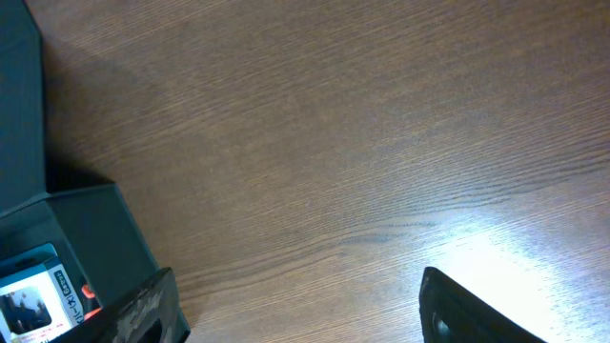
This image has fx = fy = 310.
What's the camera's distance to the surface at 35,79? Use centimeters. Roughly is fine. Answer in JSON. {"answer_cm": 29}
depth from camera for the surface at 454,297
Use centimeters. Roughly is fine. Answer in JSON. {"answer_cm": 7}
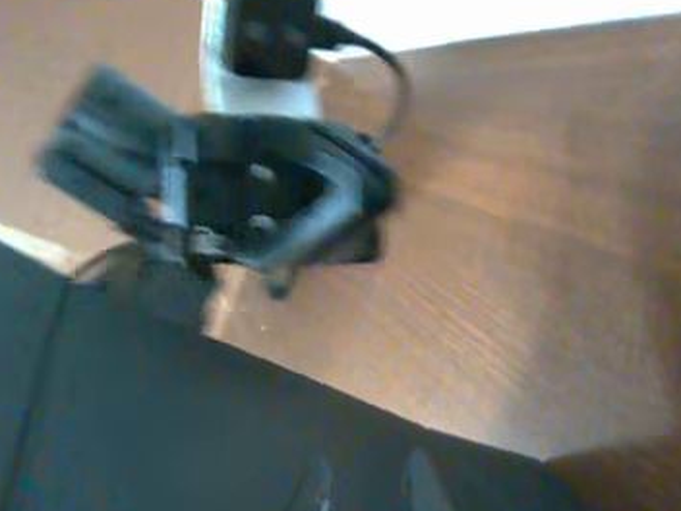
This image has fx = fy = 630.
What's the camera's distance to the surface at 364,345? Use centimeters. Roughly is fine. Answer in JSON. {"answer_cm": 57}
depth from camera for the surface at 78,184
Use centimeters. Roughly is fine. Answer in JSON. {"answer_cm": 34}
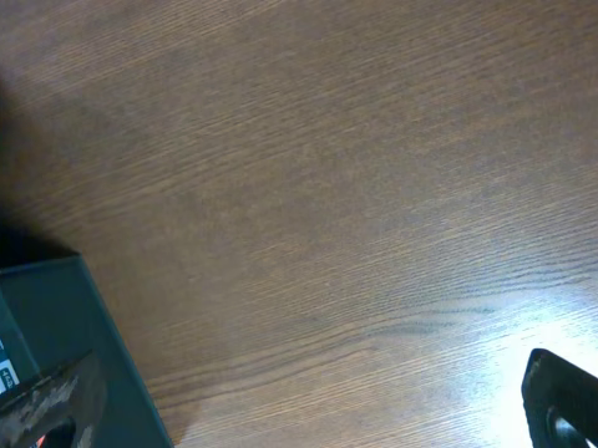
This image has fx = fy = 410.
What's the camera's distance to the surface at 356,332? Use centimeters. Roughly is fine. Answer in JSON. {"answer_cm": 32}
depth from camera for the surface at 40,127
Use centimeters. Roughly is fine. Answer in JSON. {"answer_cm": 33}
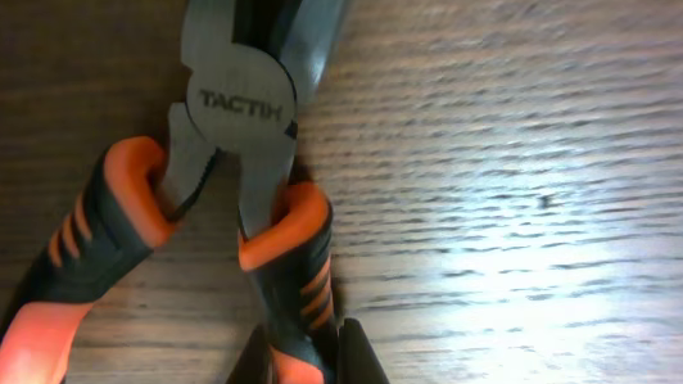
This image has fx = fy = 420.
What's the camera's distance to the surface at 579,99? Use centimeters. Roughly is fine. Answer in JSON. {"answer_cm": 8}
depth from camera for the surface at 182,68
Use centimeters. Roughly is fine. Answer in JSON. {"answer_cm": 7}
